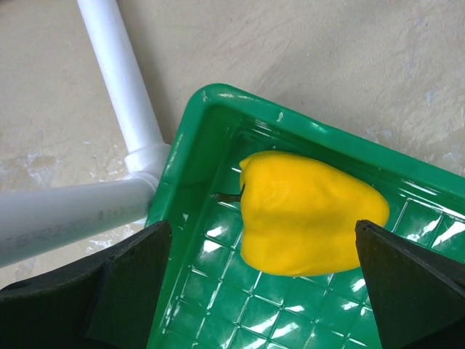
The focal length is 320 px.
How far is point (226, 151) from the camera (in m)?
0.227
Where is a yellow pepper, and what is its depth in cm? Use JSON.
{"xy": [306, 212], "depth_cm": 16.2}
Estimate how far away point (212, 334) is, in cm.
24.3
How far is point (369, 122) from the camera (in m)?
0.222
